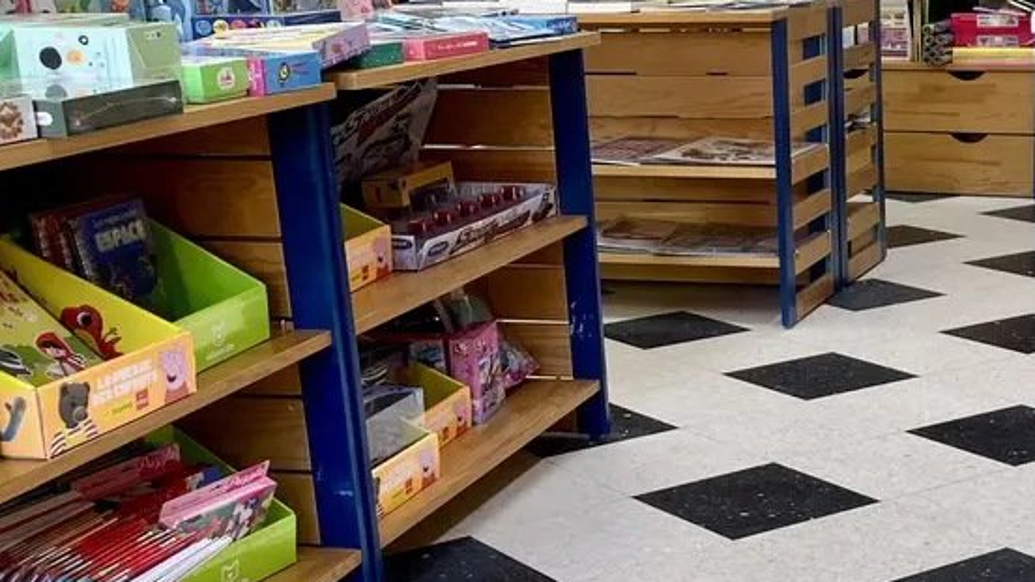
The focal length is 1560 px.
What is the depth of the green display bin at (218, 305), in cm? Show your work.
Edges: (154, 221), (244, 352)
Actual size ≈ 23.6 cm
Size in the image = sqrt((244 - 154)^2 + (352 - 221)^2) = 159 px
Distance = focal length * actual size / size in the image = 1560 * 23.6 / 159 = 231.5 cm
